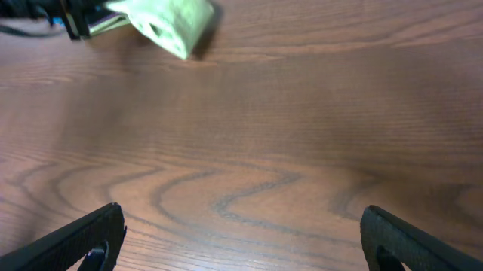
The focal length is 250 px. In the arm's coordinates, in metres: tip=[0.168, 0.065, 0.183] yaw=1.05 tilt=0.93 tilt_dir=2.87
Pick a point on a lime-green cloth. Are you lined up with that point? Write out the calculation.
Lime-green cloth: at (171, 21)
Where the gripper would land if lowered vertically: (297, 243)
Gap right in the picture ≈ -0.138 m
Gap up in the picture ≈ 0.290 m
Picture right, in the arm's axes = (cos(yaw), sin(yaw)) = (cos(1.05), sin(1.05)) = (0.498, 0.867)
Picture up, in the arm's axes = (-sin(yaw), cos(yaw)) = (-0.867, 0.498)
Move = gap right × picture right + gap up × picture up = -0.138 × (0.498, 0.867) + 0.290 × (-0.867, 0.498) = (-0.320, 0.025) m
Target = tip + move = (0.168, 0.065) + (-0.320, 0.025) = (-0.152, 0.090) m
Distance to move = √((-0.320)² + 0.025²) = 0.321 m
Lined up (within 0.02 m)? 0.321 ≥ 0.02, so no
